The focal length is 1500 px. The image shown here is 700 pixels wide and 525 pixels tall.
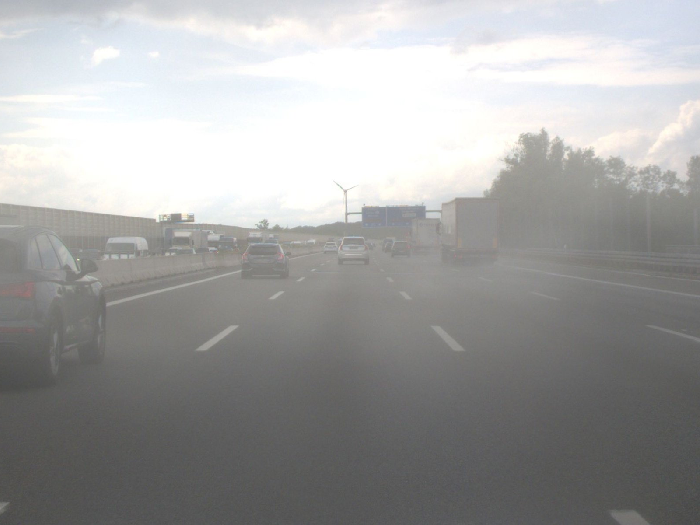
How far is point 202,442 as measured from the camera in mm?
11135

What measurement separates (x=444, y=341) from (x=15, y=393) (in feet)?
32.9

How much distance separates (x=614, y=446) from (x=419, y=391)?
420 centimetres

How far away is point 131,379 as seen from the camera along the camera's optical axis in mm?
15902

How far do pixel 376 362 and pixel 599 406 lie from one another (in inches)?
205

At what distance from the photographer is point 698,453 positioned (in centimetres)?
1054

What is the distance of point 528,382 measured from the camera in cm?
1573

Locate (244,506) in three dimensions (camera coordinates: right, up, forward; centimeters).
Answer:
(-60, -138, 856)

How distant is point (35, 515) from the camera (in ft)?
27.0

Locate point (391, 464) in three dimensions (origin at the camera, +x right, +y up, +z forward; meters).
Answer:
(0.28, -1.35, 10.07)

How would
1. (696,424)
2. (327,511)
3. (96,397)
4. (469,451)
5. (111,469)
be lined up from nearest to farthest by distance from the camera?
1. (327,511)
2. (111,469)
3. (469,451)
4. (696,424)
5. (96,397)

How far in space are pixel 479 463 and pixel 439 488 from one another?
106cm

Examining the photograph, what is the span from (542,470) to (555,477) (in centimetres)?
22

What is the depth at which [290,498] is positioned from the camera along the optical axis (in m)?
8.70

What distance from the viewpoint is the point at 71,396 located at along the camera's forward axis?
14452 millimetres

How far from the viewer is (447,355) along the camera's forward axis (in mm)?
19271

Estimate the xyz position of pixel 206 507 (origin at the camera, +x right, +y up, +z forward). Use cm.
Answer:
(-81, -137, 844)

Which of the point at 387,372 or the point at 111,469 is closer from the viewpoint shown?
the point at 111,469

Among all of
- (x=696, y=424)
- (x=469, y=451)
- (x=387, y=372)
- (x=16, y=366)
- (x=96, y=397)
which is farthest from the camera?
(x=387, y=372)

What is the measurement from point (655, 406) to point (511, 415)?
1.53 meters

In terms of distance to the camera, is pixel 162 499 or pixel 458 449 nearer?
pixel 162 499

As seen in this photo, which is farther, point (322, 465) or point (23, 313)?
point (23, 313)

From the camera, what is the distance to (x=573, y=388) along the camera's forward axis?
15129 millimetres
